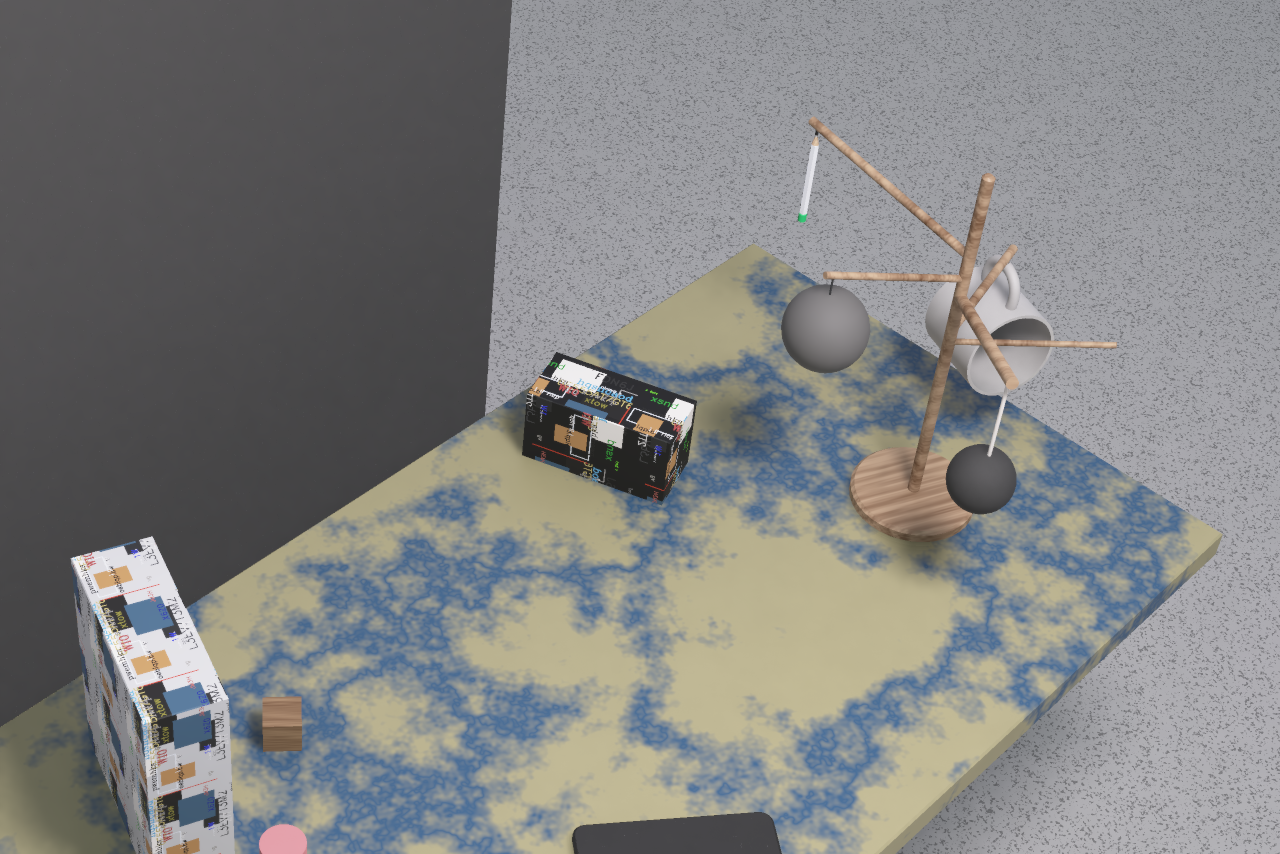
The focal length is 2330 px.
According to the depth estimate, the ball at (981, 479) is 1.86 m from the camera.
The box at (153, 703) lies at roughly 1.59 m from the camera.
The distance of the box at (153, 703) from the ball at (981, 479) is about 0.68 m.
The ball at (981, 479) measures 0.06 m across.
